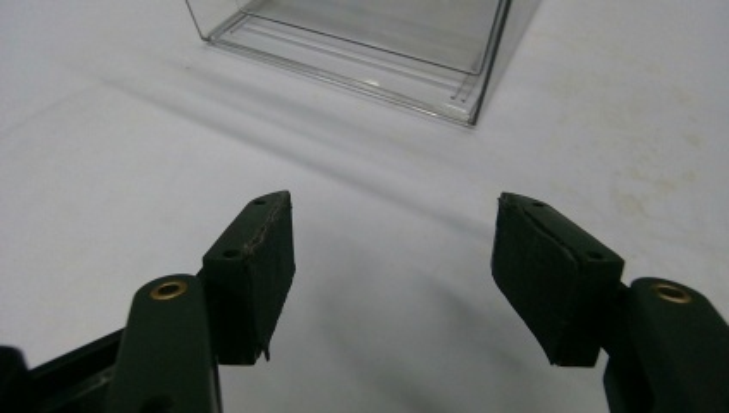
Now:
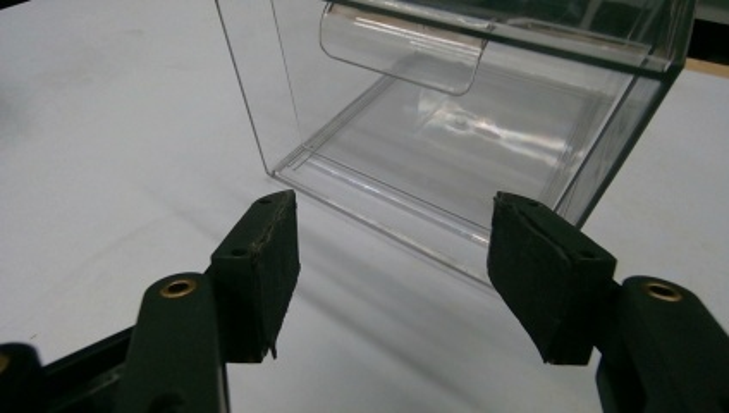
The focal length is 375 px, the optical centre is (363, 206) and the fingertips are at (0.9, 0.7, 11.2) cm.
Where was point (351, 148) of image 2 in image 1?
[292, 9]
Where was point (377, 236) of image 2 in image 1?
[321, 85]
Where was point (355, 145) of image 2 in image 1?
[295, 6]
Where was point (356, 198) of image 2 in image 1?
[302, 54]
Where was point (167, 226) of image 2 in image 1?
[96, 94]
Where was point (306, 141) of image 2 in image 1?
[244, 6]
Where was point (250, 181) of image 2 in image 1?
[185, 49]
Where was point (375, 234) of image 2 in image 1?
[320, 84]
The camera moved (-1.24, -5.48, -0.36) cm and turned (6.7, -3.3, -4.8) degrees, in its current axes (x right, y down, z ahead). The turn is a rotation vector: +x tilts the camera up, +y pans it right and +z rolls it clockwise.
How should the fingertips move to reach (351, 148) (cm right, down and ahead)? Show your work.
In image 1: (292, 9)
Lens distortion: small
With the camera's turn undone = (292, 9) rotated by (-6.7, 3.3, 4.8) degrees = (331, 59)
Parallax in y = 59 - 148 = -89 px
Pixels from centre = 59 - 206 = -147 px
Depth = (focal length · move down - pixels from centre · move ahead) / parallax = (375 · (-5.48) - (-147) · (-0.36)) / (-89) = (-2055 - 52.92) / (-89) = -2107.92 / (-89) = 23.7 cm
Right of the camera = (x - centre x) · depth / focal length = (351 - 363) · 23.7 / 375 = -0.8 cm
Down from the camera = (y - centre y) · depth / focal length = (148 - 206) · 23.7 / 375 = -3.7 cm
From the fingertips = (right, down, depth) - fingertips = (-0.8, -3.7, 23.7) - (0.9, 0.7, 11.2) = (-1.7, -4.4, 12.5) cm
Is that point where the fingertips would close? no
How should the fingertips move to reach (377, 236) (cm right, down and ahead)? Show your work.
In image 1: (321, 85)
Lens distortion: small
With the camera's turn undone = (321, 85) rotated by (-6.7, 3.3, 4.8) degrees = (352, 130)
Parallax in y = 130 - 236 = -106 px
Pixels from centre = 130 - 206 = -76 px
Depth = (focal length · move down - pixels from centre · move ahead) / parallax = (375 · (-5.48) - (-76) · (-0.36)) / (-106) = (-2055 - 27.36) / (-106) = -2082.36 / (-106) = 19.6 cm
Right of the camera = (x - centre x) · depth / focal length = (377 - 363) · 19.6 / 375 = 0.7 cm
Down from the camera = (y - centre y) · depth / focal length = (236 - 206) · 19.6 / 375 = 1.6 cm
From the fingertips = (right, down, depth) - fingertips = (0.7, 1.6, 19.6) - (0.9, 0.7, 11.2) = (-0.2, 0.9, 8.4) cm
Is that point where the fingertips would close? no
